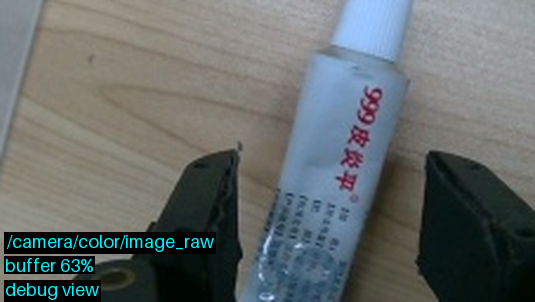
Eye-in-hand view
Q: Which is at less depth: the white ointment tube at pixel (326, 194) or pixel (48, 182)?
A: The white ointment tube at pixel (326, 194)
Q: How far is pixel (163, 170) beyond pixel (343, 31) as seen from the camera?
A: About 1.0 inches
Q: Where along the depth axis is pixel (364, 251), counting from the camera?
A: About 4.9 inches
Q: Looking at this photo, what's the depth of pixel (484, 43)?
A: About 4.6 inches
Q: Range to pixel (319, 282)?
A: About 4.2 inches
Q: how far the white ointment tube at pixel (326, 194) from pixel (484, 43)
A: About 2.0 inches
